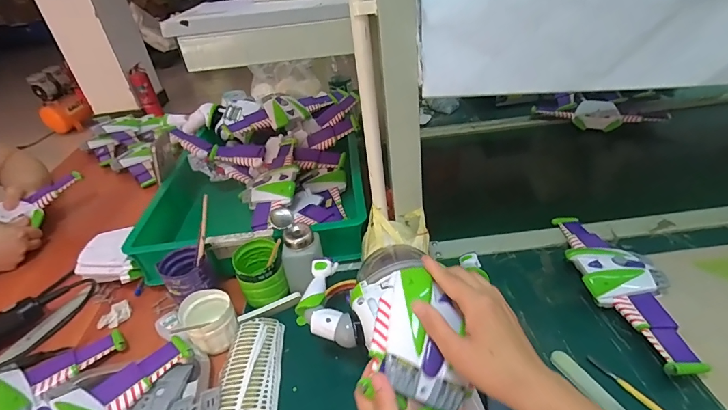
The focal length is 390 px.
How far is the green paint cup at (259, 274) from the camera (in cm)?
54.3
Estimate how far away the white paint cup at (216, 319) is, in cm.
51.7
